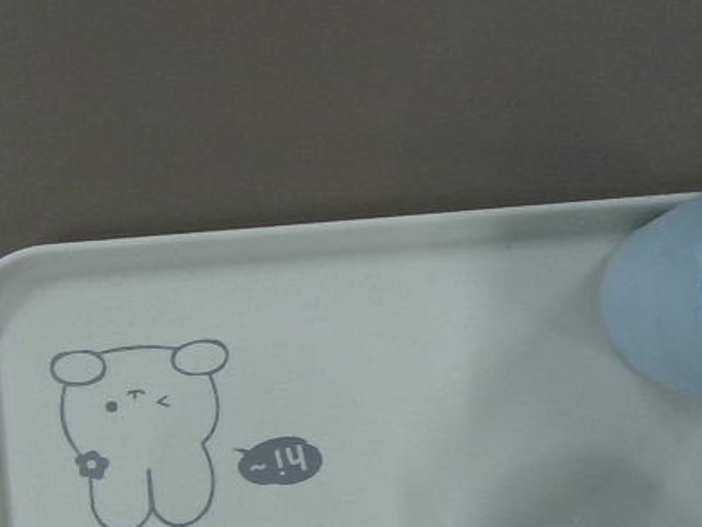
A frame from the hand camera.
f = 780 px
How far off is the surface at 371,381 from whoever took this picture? Roughly 26.9 centimeters.
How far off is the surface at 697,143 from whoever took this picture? Roughly 28.9 centimeters.
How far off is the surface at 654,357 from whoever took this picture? Roughly 24.0 centimeters.
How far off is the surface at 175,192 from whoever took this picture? Roughly 26.9 centimeters.
